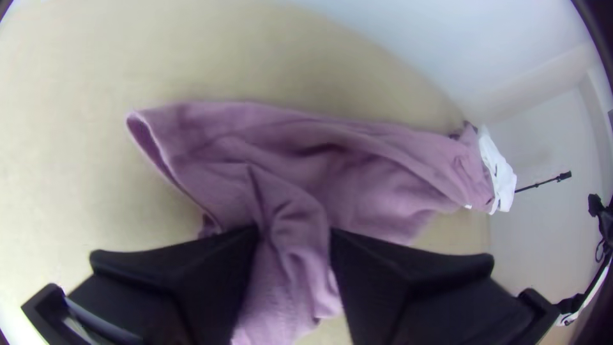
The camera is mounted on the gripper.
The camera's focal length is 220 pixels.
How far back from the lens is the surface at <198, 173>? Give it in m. 0.102 meters
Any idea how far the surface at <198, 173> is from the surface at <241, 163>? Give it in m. 0.024 meters
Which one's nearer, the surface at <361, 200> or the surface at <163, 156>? the surface at <163, 156>
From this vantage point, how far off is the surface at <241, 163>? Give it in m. 0.114 meters
